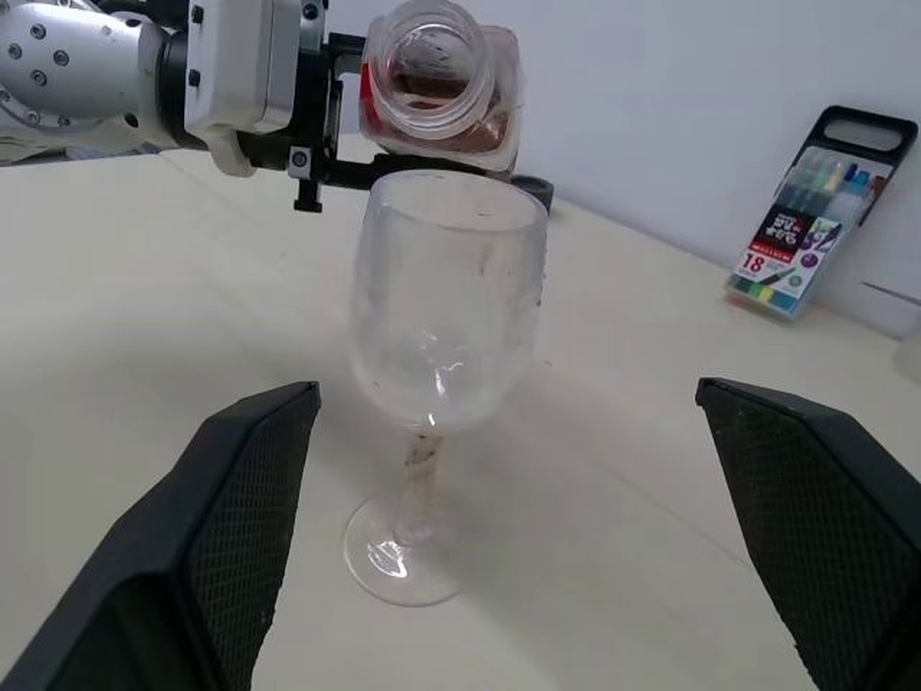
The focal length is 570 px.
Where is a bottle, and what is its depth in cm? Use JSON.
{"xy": [442, 79], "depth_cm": 20.7}
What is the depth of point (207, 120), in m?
0.203
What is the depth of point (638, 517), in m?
0.318
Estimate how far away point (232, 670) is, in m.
0.066
